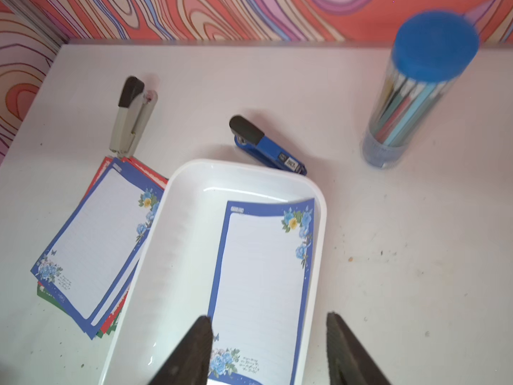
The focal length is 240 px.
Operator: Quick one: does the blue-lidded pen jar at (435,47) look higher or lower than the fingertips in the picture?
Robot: Higher.
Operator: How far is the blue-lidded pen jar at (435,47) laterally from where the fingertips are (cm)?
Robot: 14.9 cm right.
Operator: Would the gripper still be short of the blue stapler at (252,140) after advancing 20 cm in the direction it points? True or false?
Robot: True.
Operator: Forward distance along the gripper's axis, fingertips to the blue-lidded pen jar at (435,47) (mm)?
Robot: 188 mm.
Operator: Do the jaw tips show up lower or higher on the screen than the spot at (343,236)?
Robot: Lower.
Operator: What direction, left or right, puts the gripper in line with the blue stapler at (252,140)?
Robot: Left.
